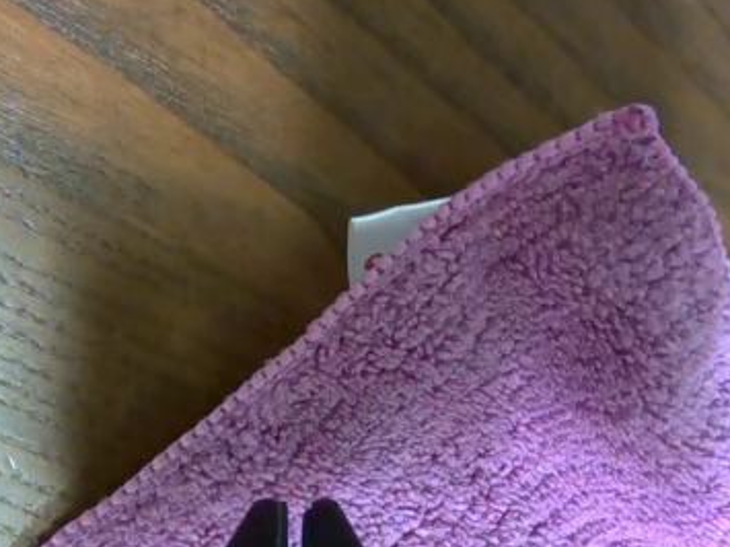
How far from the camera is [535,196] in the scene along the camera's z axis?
10.6cm

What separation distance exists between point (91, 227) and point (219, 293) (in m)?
0.022

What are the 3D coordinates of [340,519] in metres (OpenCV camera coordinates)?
(-0.003, 0.031, 0.084)

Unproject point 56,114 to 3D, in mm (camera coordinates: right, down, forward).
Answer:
(-44, -23, 92)

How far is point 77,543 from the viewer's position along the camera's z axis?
10.0 cm

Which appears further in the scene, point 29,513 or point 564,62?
point 564,62

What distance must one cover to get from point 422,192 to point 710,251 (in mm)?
47

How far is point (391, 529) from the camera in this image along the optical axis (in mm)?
113

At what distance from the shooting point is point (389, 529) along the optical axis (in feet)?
0.371

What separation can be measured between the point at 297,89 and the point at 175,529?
7.2cm

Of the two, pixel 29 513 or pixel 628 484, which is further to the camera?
pixel 628 484

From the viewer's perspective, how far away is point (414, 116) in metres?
0.114

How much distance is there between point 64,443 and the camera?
10.0 cm

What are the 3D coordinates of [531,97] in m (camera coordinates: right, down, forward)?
(0.029, -0.031, 0.122)

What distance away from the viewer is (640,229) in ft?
0.363

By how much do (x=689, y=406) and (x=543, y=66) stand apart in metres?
0.064

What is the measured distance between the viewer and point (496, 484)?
117 mm

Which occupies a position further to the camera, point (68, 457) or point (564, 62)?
point (564, 62)

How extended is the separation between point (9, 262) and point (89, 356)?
19mm

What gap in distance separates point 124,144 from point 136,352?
32mm

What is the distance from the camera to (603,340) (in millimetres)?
114
